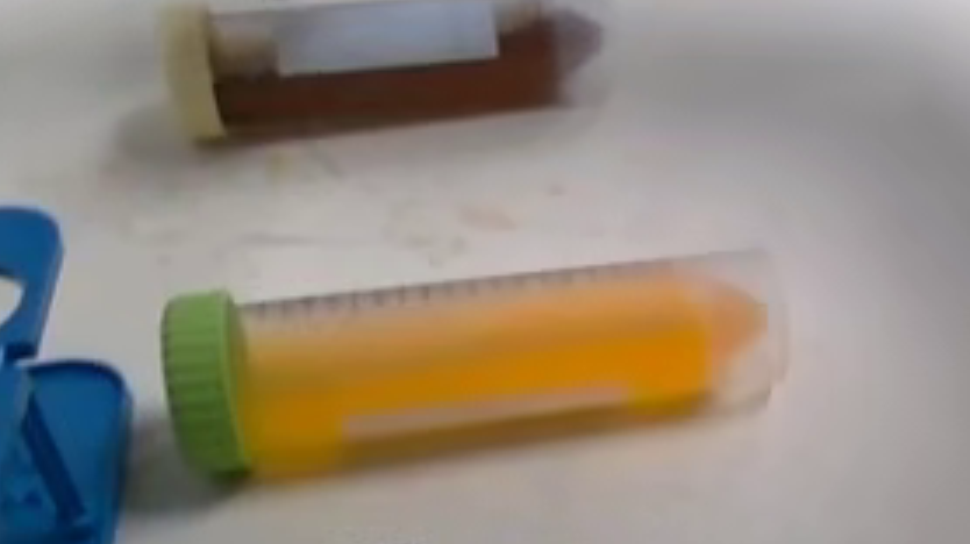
Scanning sideways across the image, starting from which edge, right or left, would the yellow tube at column 312, row 385 turn up sooner?
a: left
b: right
=> a
To centre the green cap at column 204, row 346, which direction would be counterproductive to pan, left or right?
a: right
b: left
=> a
